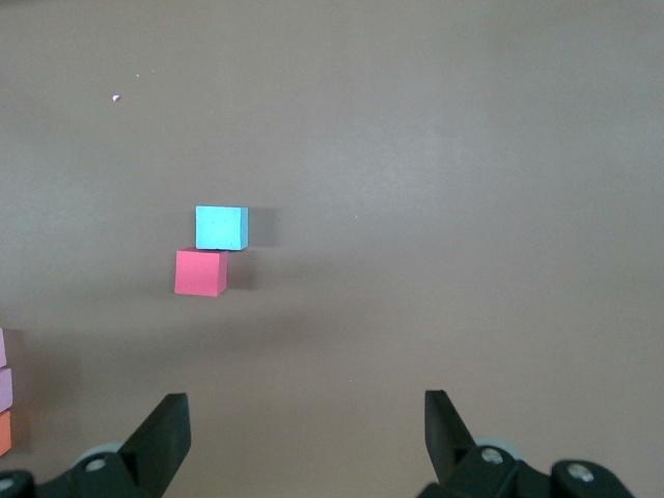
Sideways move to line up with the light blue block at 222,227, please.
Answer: Left by 0.138 metres.
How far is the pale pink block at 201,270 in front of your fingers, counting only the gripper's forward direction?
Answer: 0.390 metres.
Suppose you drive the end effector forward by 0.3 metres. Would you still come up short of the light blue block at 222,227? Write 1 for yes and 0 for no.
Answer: 1
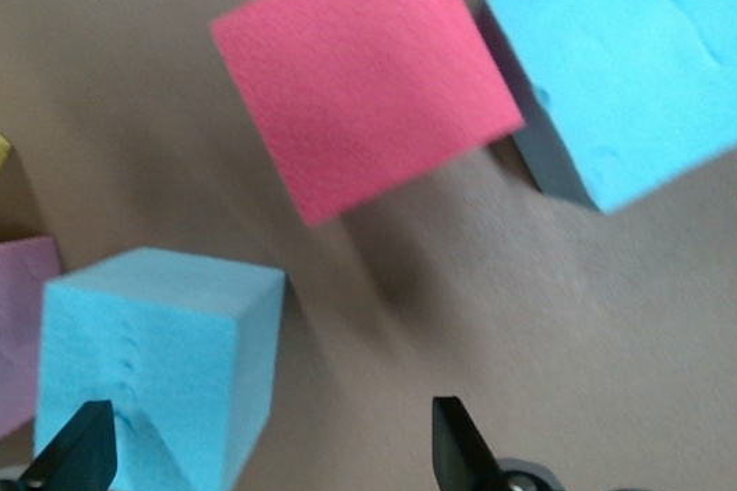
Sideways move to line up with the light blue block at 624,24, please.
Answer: Right by 0.082 metres.
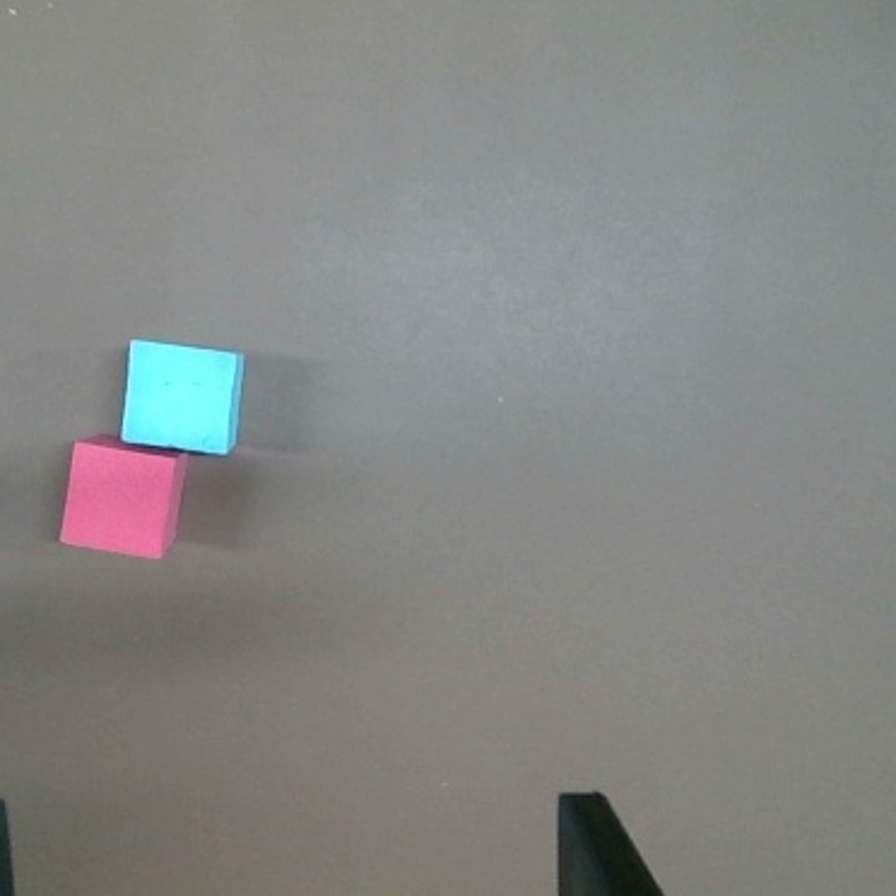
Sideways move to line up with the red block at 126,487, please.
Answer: Left by 0.113 metres.
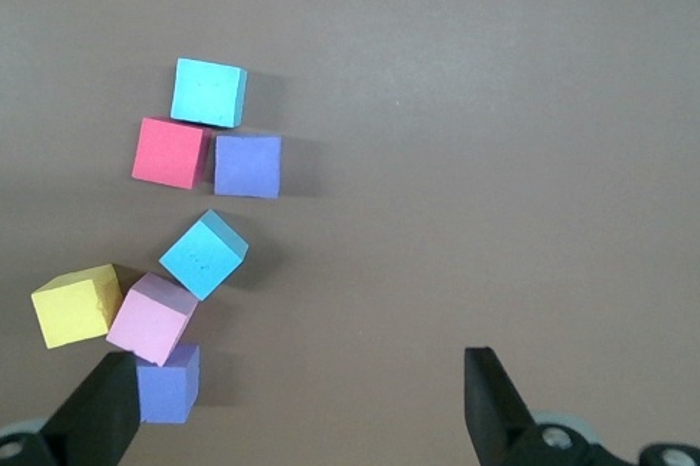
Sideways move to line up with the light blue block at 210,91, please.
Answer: Left by 0.110 metres.
